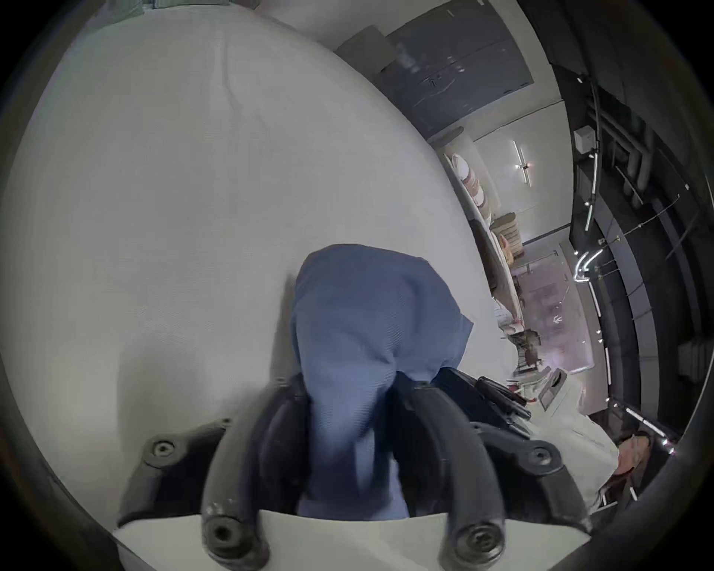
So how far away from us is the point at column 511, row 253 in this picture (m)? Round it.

roughly 4.38 m

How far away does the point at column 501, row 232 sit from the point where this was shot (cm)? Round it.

roughly 389 cm

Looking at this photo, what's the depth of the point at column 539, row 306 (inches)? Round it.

roughly 210 in

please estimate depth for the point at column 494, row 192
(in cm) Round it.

roughly 291 cm

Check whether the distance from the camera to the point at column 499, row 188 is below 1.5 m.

no

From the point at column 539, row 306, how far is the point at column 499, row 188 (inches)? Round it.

roughly 193 in

